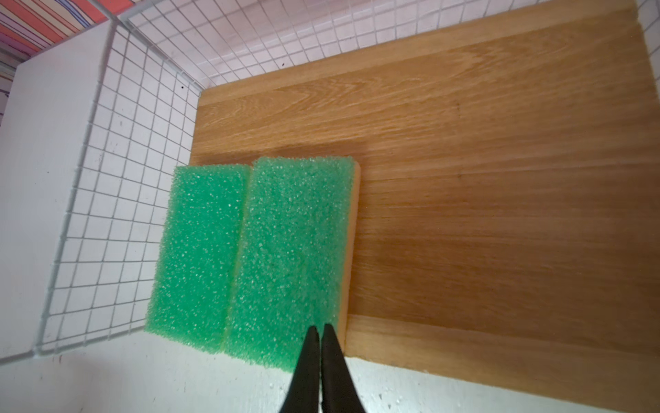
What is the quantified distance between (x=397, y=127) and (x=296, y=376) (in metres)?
0.134

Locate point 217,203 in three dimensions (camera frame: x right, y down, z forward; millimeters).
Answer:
(-72, -1, 165)

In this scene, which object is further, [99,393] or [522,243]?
[99,393]

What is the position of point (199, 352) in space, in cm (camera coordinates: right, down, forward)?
(-9.6, 11.0, 18.6)

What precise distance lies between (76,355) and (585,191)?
16.50 inches

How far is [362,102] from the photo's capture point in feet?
0.520

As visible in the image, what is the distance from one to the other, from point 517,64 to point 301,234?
152mm

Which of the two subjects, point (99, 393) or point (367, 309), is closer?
point (367, 309)

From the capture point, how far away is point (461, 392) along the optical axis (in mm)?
123

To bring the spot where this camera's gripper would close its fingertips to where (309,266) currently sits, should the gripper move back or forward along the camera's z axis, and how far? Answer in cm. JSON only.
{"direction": "forward", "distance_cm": 4.1}

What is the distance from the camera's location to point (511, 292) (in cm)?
11.3

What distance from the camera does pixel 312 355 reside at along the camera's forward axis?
0.250 ft

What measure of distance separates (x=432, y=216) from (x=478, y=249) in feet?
0.087

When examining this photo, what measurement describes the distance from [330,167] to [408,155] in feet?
0.159

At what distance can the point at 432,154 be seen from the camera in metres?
0.137

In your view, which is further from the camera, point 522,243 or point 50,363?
point 50,363

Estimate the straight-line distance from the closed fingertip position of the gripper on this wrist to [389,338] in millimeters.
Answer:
55

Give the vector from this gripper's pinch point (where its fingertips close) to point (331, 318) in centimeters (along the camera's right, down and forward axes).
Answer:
(0.6, 0.8, 3.5)

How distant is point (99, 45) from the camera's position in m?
0.333

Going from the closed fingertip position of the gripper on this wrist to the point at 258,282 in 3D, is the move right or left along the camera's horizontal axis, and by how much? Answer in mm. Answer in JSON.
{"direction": "left", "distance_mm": 38}

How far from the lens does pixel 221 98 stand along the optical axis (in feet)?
0.685

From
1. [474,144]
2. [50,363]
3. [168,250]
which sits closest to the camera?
[474,144]

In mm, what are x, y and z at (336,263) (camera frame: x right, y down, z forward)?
(10, 31, 134)

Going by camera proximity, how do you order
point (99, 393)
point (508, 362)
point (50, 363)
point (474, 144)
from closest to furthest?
1. point (508, 362)
2. point (474, 144)
3. point (99, 393)
4. point (50, 363)

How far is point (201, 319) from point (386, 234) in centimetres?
13.2

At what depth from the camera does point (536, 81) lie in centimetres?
12.4

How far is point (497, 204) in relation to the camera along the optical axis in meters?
0.121
